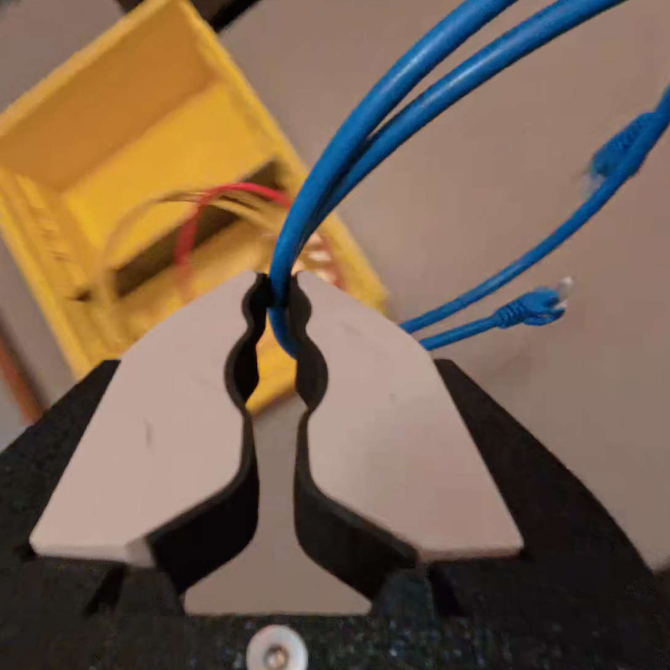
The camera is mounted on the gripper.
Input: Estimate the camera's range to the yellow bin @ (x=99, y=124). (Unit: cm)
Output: 40.8 cm
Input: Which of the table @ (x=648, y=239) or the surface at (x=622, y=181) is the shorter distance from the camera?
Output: the surface at (x=622, y=181)
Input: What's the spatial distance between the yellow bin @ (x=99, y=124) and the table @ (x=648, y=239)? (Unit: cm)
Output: 46.3 cm
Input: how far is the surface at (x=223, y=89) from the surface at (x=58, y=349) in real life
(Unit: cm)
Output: 29.3 cm
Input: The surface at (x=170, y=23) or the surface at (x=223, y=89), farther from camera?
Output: the surface at (x=223, y=89)
